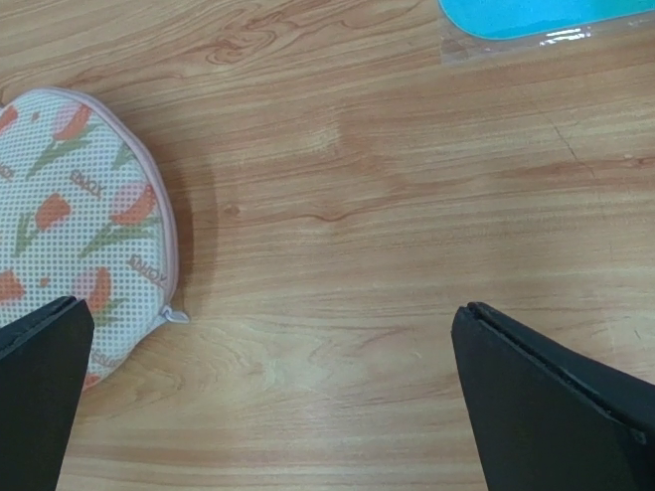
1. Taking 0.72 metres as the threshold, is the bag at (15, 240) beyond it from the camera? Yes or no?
no
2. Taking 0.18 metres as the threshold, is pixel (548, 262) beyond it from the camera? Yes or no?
yes
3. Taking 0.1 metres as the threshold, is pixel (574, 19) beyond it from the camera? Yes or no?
yes
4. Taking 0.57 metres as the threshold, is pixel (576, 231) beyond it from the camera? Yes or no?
no
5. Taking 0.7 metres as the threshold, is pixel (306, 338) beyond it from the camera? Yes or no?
no
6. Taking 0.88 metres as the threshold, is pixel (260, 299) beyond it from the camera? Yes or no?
no
